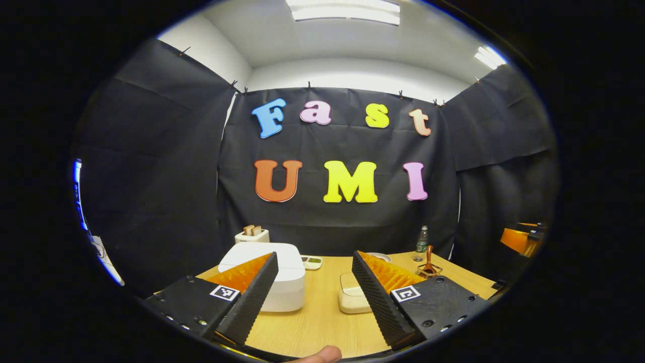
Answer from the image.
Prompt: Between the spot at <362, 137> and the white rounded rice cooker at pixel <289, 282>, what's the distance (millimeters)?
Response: 985 mm

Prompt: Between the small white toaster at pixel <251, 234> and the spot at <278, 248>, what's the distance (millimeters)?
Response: 288 mm

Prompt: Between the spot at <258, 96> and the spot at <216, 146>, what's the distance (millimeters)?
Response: 584 mm

